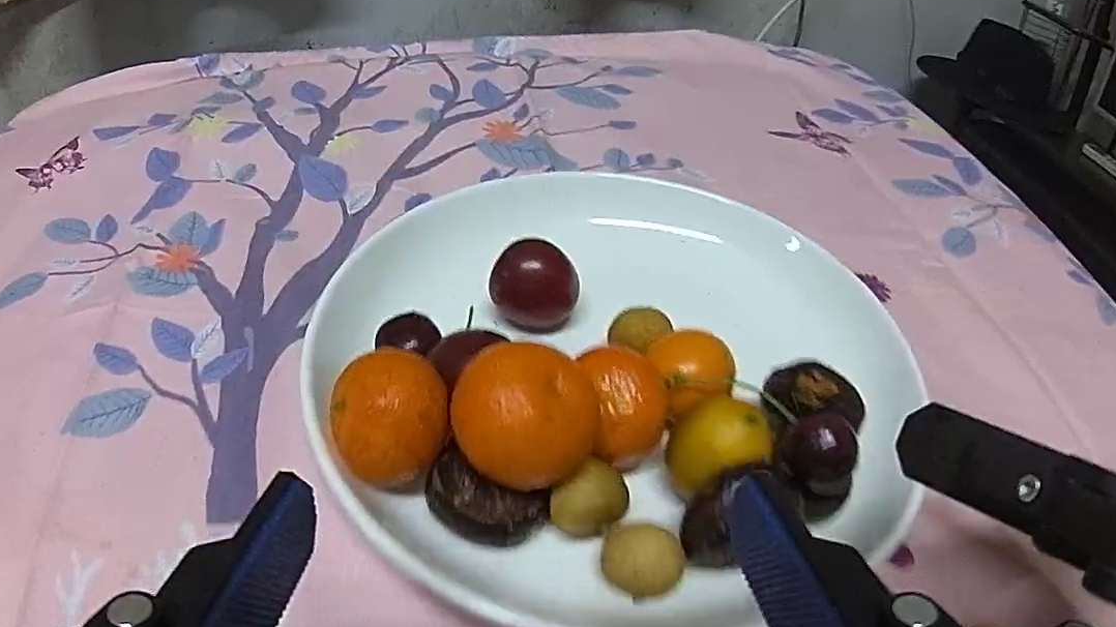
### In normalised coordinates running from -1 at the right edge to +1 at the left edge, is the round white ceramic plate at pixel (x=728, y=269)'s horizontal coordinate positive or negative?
negative

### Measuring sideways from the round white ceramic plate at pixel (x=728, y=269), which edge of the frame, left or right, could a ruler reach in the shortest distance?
right

